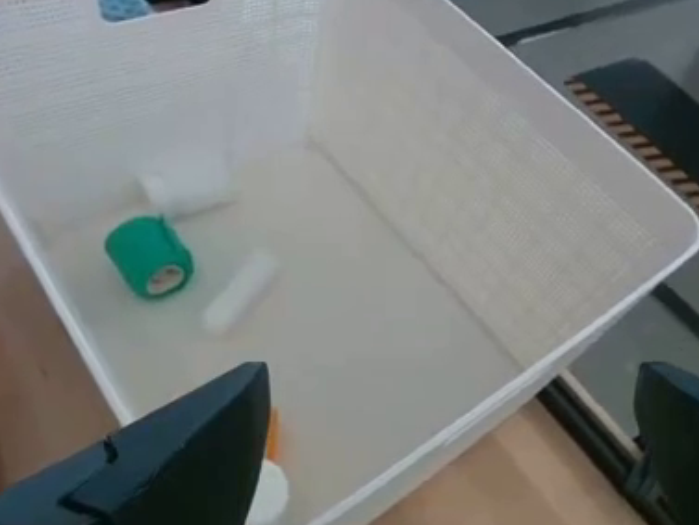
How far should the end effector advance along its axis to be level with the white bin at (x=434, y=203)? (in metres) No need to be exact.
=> 0.40 metres
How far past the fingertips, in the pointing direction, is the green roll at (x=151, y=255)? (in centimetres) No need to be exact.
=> 33 centimetres
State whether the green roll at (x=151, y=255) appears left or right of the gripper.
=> left
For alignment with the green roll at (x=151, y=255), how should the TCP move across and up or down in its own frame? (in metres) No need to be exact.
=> left: 0.20 metres; down: 0.07 metres
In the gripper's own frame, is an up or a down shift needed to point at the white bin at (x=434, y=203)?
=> down
